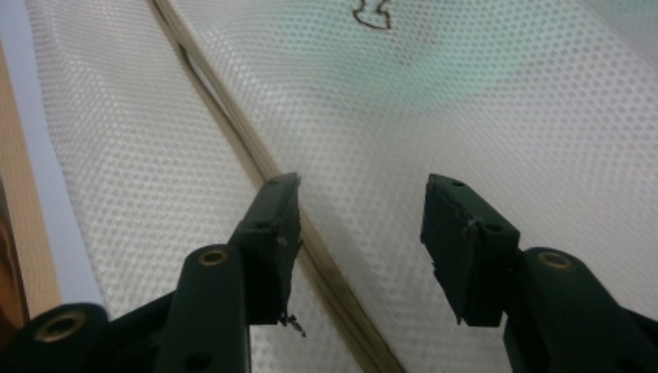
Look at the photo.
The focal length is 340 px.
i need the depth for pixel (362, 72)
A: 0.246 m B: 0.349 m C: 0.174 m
C

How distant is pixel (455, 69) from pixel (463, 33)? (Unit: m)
0.019 m

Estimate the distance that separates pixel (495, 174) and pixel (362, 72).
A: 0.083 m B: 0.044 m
A

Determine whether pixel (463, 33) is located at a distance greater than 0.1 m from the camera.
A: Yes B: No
A

